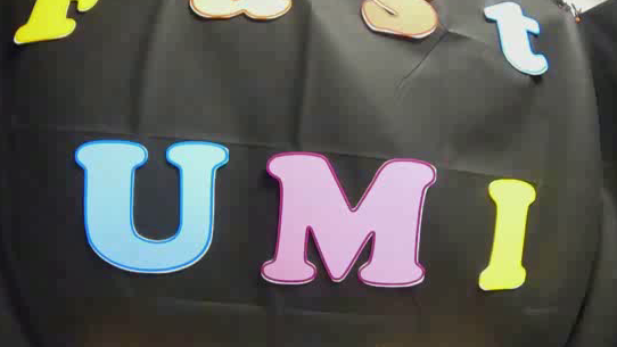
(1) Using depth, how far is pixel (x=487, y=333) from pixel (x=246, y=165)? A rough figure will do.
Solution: around 78 centimetres
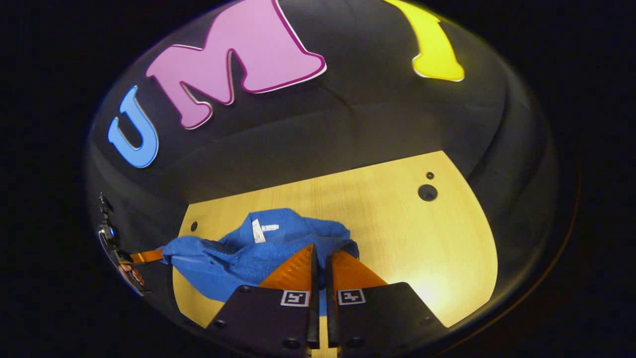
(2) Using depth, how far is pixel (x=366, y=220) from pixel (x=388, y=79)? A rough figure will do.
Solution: around 35 centimetres
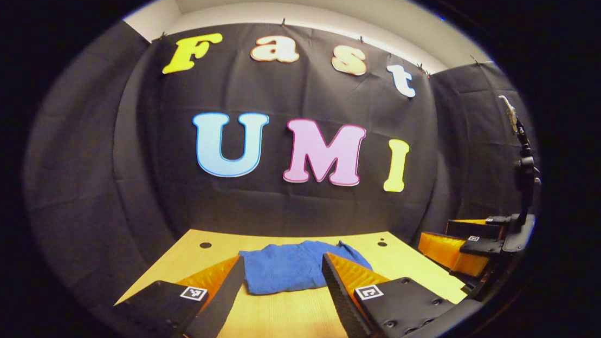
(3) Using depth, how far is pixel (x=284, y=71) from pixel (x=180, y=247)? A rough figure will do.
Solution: around 104 centimetres
